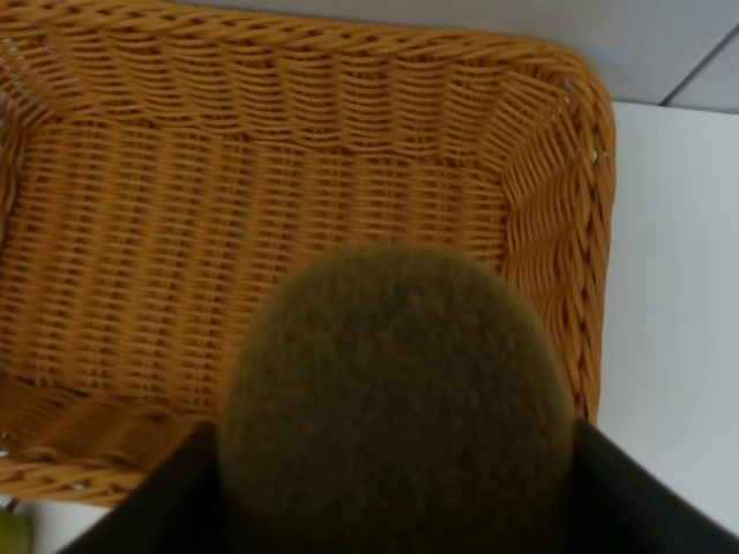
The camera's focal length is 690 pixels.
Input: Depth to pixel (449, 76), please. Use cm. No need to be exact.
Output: Roughly 31 centimetres.
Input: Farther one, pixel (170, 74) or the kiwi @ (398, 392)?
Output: Pixel (170, 74) is more distant.
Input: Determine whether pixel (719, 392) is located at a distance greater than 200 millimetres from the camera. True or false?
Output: True
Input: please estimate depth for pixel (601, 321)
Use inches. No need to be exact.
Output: About 11 inches.
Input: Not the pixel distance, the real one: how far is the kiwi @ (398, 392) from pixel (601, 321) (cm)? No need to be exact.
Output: approx 20 centimetres
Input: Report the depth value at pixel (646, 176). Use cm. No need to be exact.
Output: Roughly 34 centimetres from the viewpoint.
